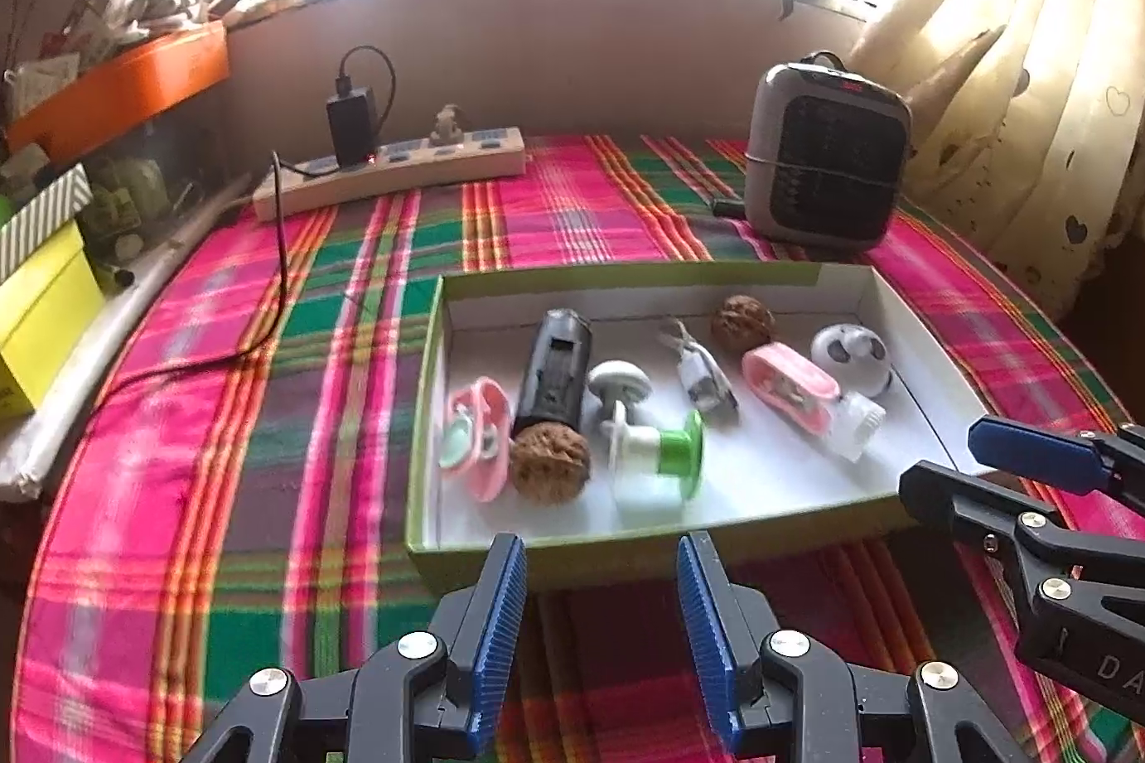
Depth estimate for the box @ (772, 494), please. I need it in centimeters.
Roughly 19.5 cm.

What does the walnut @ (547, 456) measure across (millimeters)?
Roughly 28 mm.

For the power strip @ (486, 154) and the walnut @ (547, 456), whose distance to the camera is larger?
The power strip.

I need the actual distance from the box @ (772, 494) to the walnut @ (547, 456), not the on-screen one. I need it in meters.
Roughly 0.091 m.

